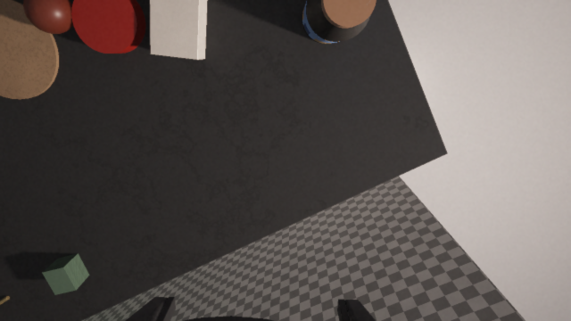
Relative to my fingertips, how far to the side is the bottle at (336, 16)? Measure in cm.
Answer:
3.9cm to the right to line up with the bottle at (336, 16).
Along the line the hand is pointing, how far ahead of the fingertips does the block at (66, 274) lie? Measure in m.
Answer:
0.223m in the pointing direction.
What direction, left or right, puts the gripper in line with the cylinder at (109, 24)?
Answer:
Left, as far as I can tell.
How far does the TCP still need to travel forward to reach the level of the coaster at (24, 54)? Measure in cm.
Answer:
That'd be 23.8cm.
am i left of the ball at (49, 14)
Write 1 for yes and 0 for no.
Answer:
0
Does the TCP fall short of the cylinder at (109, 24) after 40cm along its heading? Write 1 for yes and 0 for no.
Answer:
0
